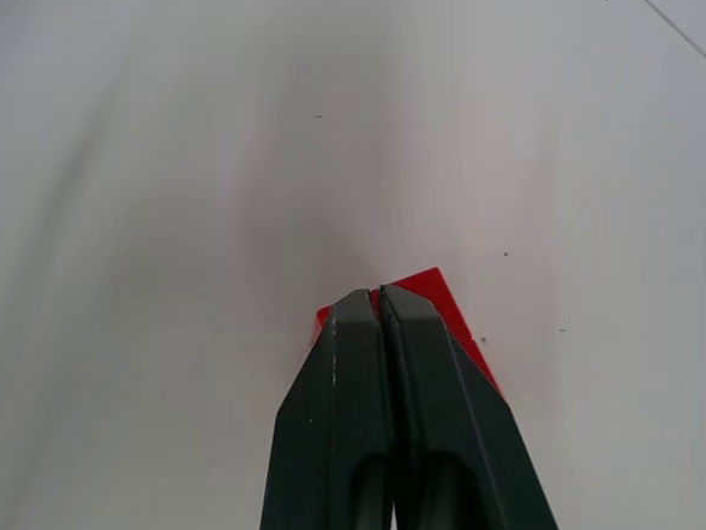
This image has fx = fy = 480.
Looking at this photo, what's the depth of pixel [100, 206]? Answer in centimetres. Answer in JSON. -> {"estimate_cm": 15.3}
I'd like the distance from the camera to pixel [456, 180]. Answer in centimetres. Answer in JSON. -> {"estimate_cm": 16.8}
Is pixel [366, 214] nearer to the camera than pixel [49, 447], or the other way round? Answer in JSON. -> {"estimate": "pixel [49, 447]"}
